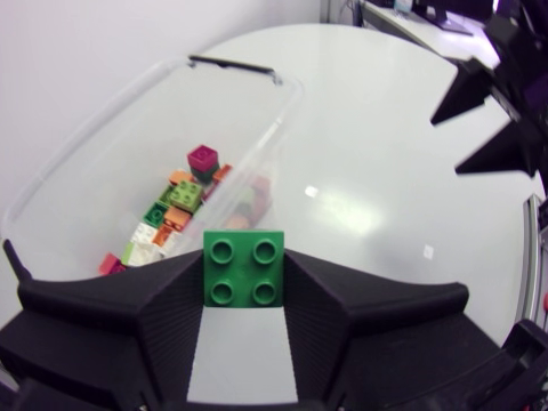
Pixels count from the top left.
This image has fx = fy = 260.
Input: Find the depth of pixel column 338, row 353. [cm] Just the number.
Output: 4.5
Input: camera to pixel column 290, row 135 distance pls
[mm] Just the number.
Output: 427
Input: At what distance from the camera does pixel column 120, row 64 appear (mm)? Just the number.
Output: 431
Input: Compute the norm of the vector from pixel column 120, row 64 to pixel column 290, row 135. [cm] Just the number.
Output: 40.6
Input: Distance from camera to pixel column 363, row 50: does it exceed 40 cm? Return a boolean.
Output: True
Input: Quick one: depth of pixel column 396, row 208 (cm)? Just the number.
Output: 35.3
